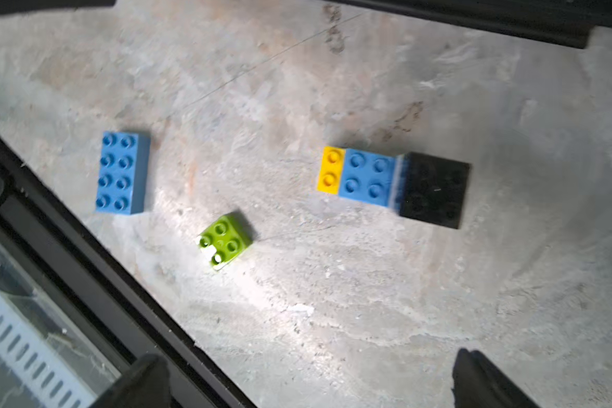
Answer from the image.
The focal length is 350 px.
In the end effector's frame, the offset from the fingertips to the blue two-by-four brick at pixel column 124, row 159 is 6.0 inches to the left, 1.4 inches down and 7.9 inches forward.
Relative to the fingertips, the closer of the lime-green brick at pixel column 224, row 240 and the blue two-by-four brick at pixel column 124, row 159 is the lime-green brick.
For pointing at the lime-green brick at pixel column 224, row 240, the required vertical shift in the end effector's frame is down.
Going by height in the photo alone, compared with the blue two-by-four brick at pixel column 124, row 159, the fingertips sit lower.
